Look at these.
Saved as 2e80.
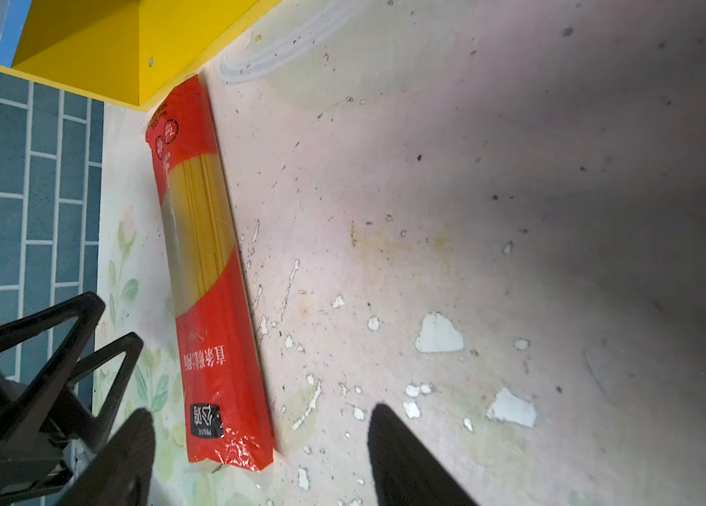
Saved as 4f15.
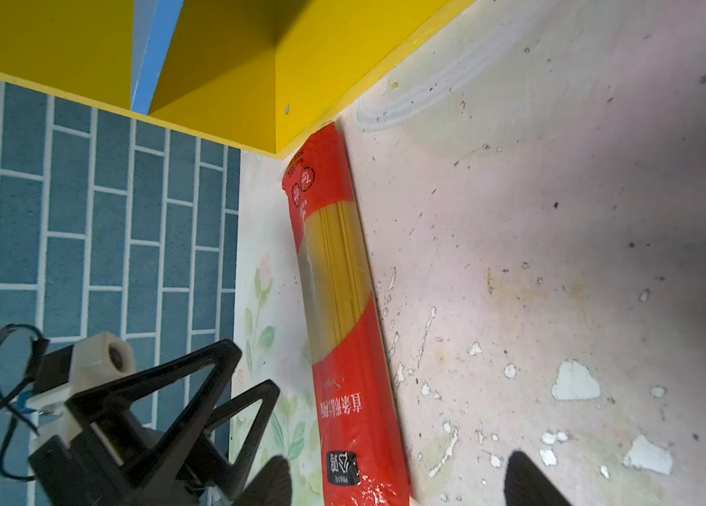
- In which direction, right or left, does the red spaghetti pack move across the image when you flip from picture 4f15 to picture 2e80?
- left
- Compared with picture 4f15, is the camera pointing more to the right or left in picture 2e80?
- right
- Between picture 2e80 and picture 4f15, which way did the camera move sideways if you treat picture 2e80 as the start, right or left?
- left
